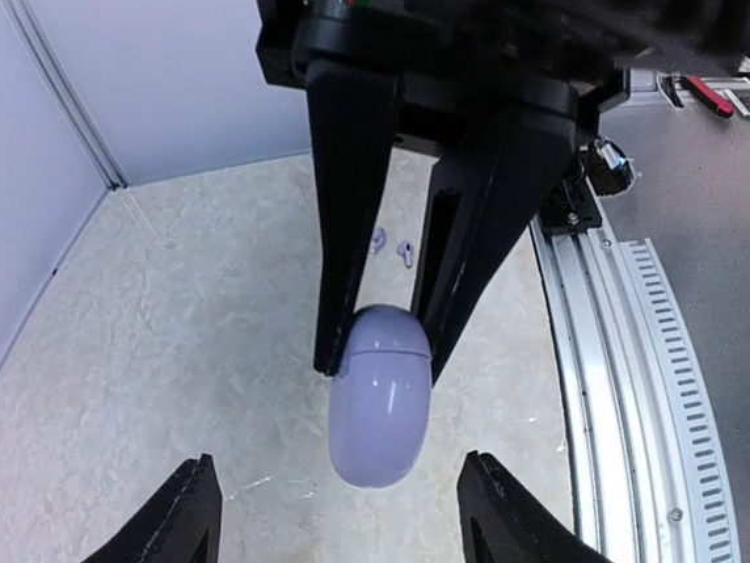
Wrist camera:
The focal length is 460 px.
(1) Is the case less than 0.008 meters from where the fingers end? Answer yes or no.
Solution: no
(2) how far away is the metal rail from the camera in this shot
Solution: The camera is separated from the metal rail by 0.329 meters.
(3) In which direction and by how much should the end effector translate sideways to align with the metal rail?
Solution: The left/right gap between the gripper fingers and the metal rail measures 0.239 meters to the right.
